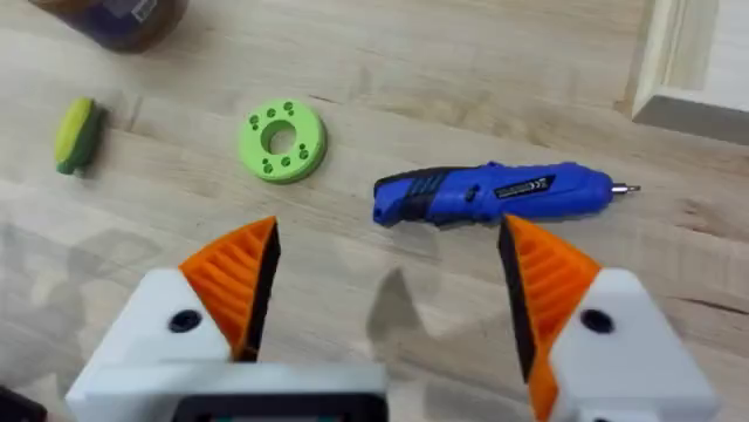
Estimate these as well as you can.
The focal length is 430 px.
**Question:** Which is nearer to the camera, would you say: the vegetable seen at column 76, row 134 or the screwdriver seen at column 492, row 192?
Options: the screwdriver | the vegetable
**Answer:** the screwdriver

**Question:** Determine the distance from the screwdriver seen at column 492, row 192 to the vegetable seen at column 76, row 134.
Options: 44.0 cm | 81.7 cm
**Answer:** 44.0 cm

